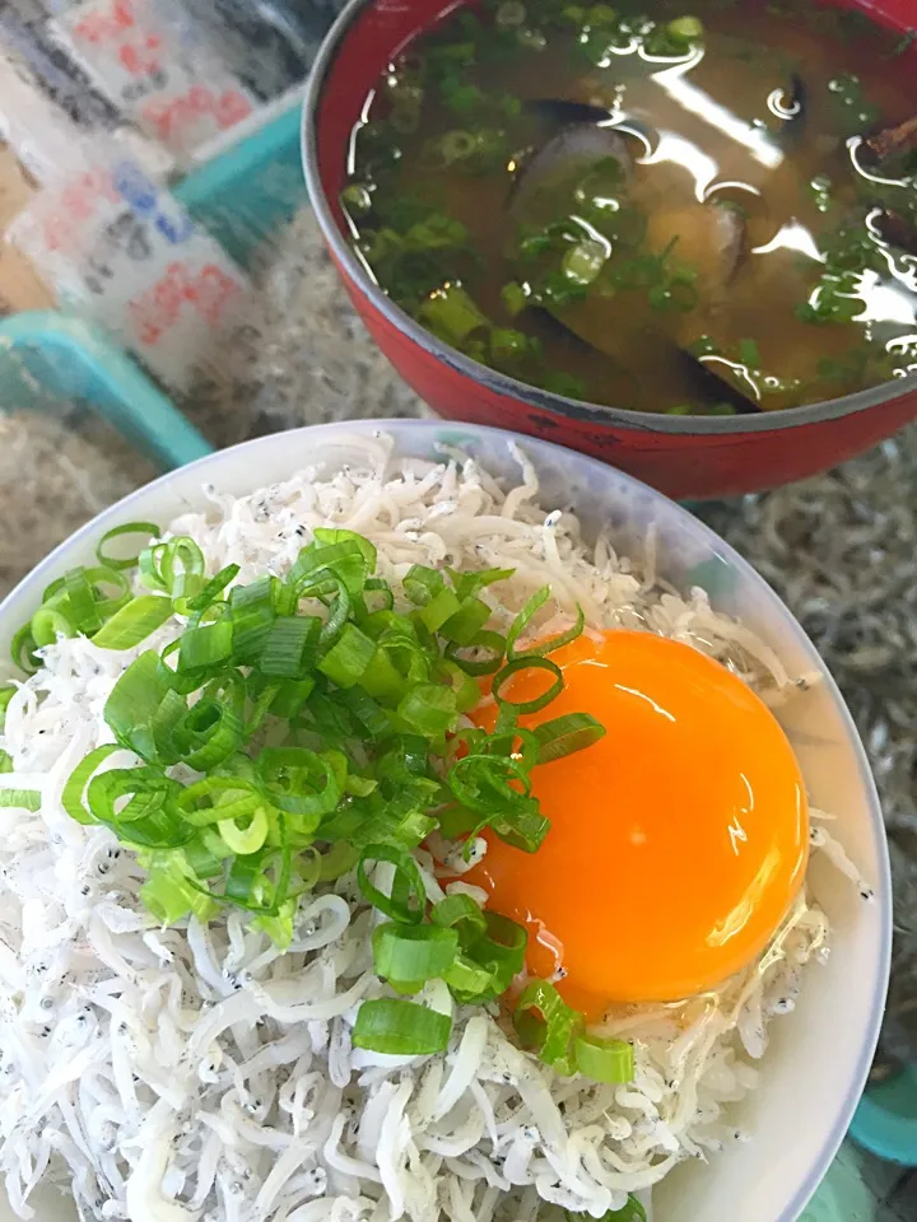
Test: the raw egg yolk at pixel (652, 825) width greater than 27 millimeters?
Yes.
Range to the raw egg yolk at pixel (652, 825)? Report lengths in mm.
183 millimeters.
